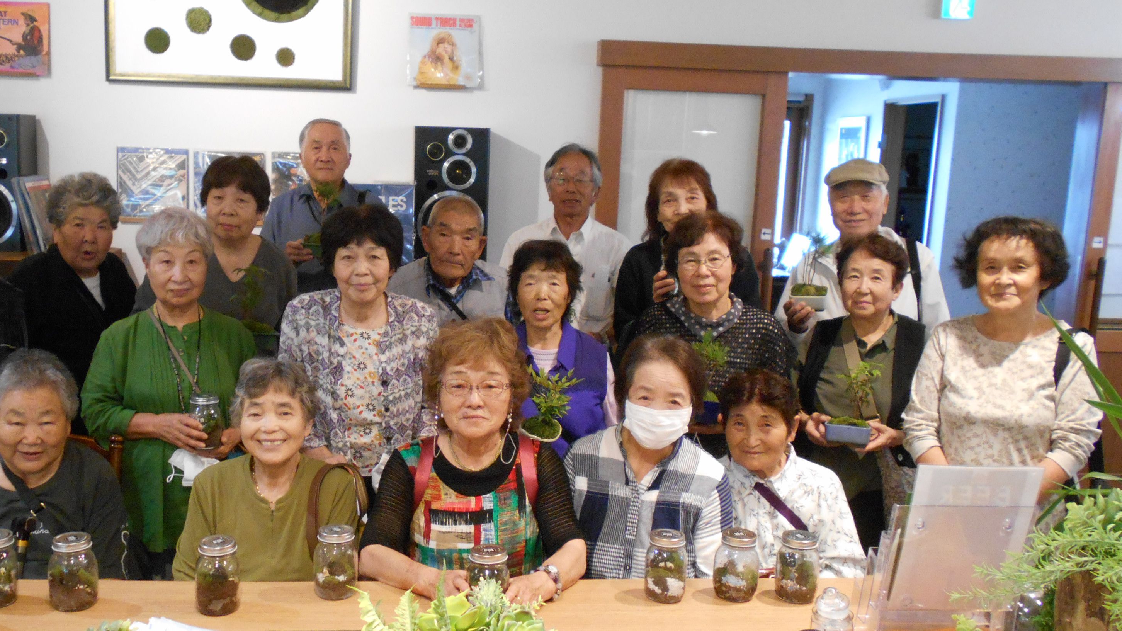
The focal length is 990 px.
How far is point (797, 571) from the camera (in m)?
2.045
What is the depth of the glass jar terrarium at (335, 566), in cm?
201.6
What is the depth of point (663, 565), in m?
2.023
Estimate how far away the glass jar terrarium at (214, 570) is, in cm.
193.1
